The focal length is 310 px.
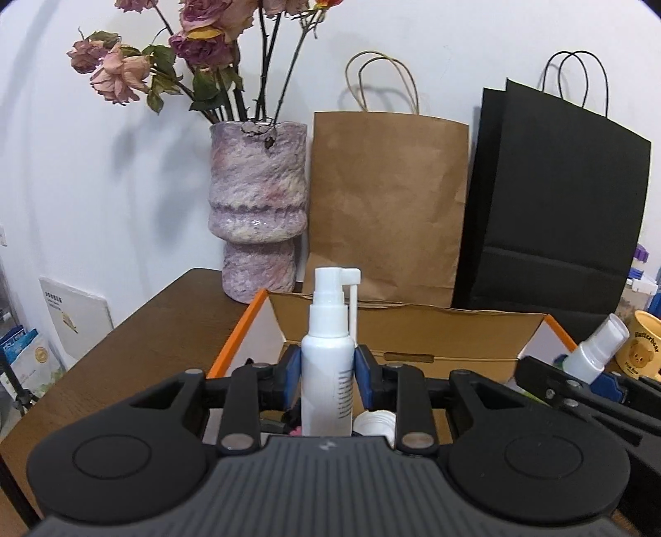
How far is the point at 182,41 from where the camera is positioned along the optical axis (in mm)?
204

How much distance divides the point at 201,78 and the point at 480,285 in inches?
16.82

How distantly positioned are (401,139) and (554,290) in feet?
0.908

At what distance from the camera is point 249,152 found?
1.059 feet

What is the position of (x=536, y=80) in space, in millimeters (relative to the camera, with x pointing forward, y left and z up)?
(311, -307, 290)

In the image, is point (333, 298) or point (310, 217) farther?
point (310, 217)

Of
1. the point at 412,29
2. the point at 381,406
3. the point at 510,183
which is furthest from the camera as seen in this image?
the point at 412,29

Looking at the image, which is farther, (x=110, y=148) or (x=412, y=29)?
(x=110, y=148)

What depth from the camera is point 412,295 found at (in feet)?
1.306

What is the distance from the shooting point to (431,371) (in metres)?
0.315

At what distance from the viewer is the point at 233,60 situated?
248 millimetres

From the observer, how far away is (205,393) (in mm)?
88

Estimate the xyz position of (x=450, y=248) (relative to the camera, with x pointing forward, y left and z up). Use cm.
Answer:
(37.7, -15.7, 3.6)

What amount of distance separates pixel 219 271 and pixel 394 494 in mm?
516

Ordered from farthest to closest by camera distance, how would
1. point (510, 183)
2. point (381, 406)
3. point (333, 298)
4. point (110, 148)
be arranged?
point (110, 148) > point (510, 183) > point (333, 298) > point (381, 406)

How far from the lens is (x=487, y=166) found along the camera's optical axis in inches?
12.58

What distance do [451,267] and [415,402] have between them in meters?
0.339

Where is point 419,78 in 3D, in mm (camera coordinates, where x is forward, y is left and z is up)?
(356, -127, 278)

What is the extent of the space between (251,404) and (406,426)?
41mm

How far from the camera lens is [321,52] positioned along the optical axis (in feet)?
1.195

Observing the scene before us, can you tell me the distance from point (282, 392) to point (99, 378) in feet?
0.949

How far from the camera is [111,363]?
277mm

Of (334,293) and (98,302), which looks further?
(98,302)
